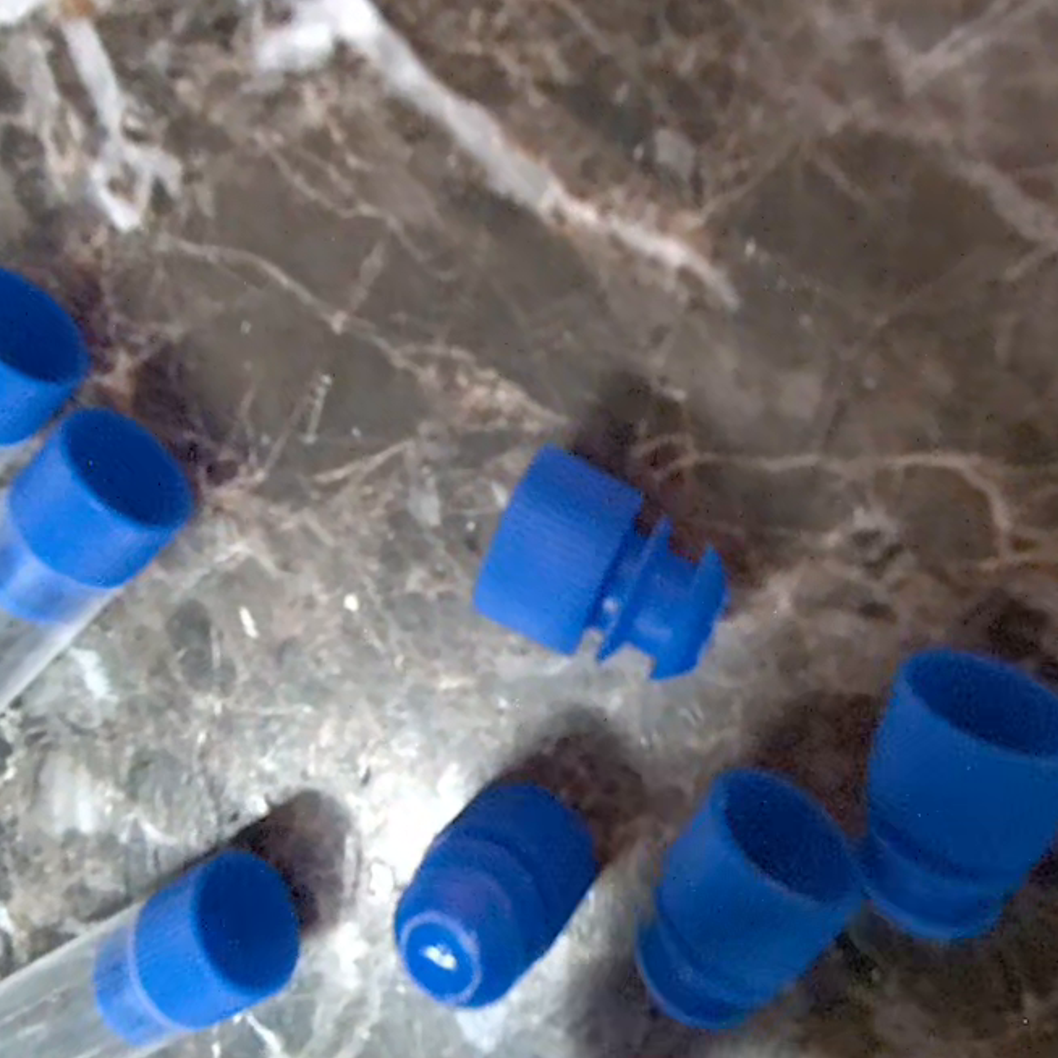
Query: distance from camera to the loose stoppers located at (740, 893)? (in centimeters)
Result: The depth of the loose stoppers located at (740, 893) is 9.2 centimeters.
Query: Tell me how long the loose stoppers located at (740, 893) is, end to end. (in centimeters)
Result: The longest visible dimension of the loose stoppers located at (740, 893) is 2.3 centimeters.
